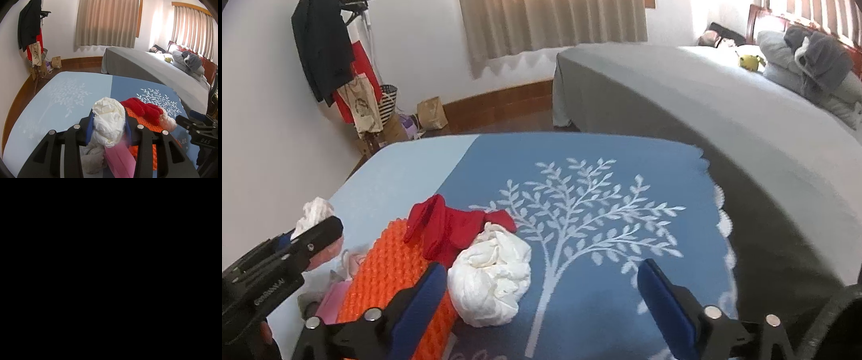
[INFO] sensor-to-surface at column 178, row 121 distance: 11.3 cm
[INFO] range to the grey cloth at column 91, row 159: 8.9 cm
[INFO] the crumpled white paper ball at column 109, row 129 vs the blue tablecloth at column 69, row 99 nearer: the crumpled white paper ball
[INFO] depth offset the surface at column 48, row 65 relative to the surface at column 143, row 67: 69.0 cm
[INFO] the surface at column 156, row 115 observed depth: 15.9 cm
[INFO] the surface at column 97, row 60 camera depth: 203.4 cm
